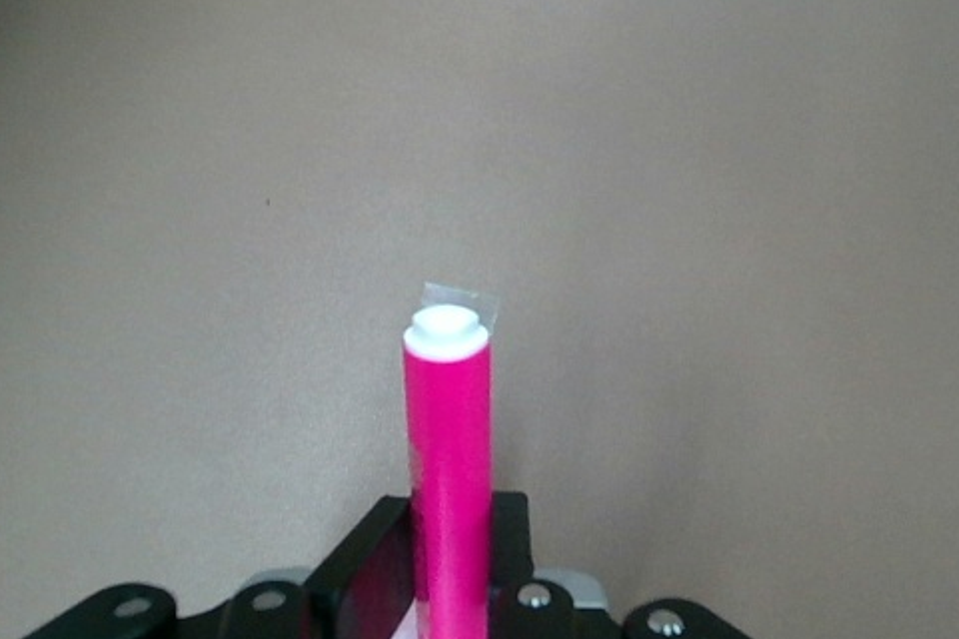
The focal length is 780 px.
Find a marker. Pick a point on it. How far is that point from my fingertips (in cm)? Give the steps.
Where the fingertips would meet: pixel (443, 538), depth ≈ 16.4 cm
Marker: pixel (448, 438), depth ≈ 13.3 cm
Forward = object depth - fingertip depth = 13.3 - 16.4 = -3.1 cm
Right of the fingertips ≈ 0.3 cm
Down from the fingertips ≈ -2.9 cm
Distance = sqrt(forward^2 + right^2 + down^2) = sqrt((-3.1)^2 + 0.3^2 + (-2.9)^2) = 4.3 cm
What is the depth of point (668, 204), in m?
0.315
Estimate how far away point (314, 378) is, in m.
0.283
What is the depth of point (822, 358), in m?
0.298
